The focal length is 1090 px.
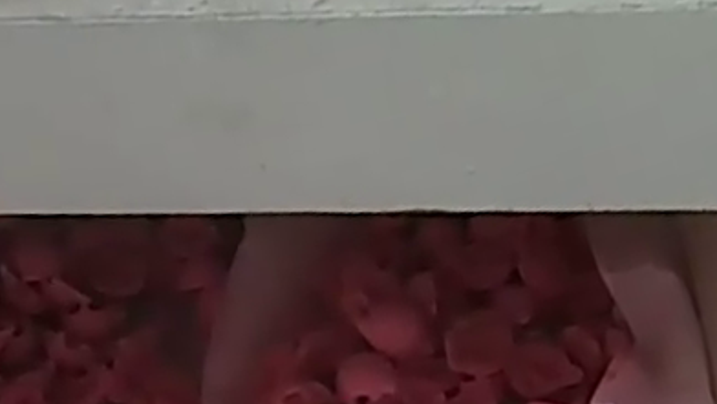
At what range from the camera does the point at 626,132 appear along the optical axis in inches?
10.87

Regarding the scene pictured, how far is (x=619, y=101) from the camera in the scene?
0.270 meters

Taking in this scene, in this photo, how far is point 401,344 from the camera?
19.98 inches

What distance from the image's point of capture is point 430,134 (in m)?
0.279

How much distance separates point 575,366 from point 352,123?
0.874 ft

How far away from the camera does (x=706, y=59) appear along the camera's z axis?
263 millimetres

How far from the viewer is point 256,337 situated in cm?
52.8

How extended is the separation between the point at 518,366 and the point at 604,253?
0.065 metres

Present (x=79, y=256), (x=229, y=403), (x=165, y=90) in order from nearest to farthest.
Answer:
(x=165, y=90)
(x=229, y=403)
(x=79, y=256)

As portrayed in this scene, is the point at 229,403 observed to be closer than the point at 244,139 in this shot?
No

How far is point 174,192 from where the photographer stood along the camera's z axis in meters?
0.290

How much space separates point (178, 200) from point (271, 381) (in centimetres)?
23.3

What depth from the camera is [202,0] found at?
10.43 inches

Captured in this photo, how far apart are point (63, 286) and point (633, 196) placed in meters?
0.343

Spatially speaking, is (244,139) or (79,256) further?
(79,256)

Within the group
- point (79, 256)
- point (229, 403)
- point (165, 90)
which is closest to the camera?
point (165, 90)

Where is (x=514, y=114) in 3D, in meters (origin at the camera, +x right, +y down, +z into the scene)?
(0.039, -0.022, 0.275)

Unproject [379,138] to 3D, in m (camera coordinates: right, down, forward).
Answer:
(0.005, -0.016, 0.279)

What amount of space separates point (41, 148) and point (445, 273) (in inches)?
11.82

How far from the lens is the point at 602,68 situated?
0.871 feet

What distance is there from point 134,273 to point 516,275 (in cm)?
19.4

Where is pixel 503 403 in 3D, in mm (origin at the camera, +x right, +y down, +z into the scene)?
(65, 90, 495)

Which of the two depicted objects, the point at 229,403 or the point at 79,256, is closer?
the point at 229,403
